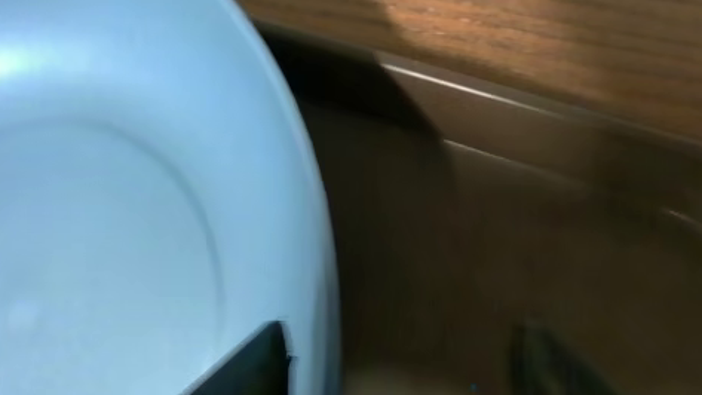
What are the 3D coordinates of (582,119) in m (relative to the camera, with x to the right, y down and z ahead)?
(0.058, -0.019, 0.115)

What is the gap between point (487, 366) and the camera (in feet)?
0.39

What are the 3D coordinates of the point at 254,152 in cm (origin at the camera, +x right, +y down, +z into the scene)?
(-2.2, -1.0, 11.2)

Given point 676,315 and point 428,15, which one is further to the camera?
point 428,15

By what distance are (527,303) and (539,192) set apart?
29mm

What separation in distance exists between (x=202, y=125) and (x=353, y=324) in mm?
65

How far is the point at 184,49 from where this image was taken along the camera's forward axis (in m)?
0.12

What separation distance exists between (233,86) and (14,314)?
0.10m

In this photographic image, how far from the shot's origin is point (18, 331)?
14.5cm

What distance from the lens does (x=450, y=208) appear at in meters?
0.13

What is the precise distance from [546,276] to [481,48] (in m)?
0.07

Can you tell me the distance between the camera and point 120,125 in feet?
0.48

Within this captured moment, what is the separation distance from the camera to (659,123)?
0.405 feet

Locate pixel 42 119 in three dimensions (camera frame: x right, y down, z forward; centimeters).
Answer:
(-9.4, -2.4, 15.5)

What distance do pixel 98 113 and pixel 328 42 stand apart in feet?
0.24

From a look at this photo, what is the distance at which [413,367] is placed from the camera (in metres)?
0.12

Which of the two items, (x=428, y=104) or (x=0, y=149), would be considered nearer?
(x=428, y=104)

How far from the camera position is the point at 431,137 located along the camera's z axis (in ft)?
0.44

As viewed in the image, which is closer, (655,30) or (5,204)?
(655,30)

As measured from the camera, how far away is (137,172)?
0.478ft

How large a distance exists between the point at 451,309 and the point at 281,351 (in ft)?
0.17
